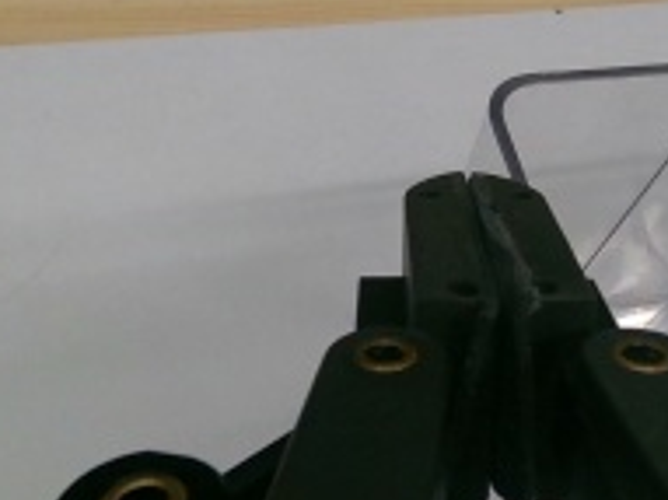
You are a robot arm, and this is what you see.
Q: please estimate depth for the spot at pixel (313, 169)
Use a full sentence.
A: The spot at pixel (313, 169) appears at a camera distance of 22.1cm.
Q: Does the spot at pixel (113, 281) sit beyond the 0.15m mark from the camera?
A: Yes.
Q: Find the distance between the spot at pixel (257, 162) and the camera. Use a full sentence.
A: From where the picture was taken, the spot at pixel (257, 162) is about 22.1cm away.
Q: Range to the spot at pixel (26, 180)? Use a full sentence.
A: In camera coordinates, the spot at pixel (26, 180) has a depth of 21.3cm.
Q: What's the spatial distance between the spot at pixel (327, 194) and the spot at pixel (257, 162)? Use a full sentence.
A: From the spot at pixel (327, 194) to the spot at pixel (257, 162) it is 2.2cm.
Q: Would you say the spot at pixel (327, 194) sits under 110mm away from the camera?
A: No.
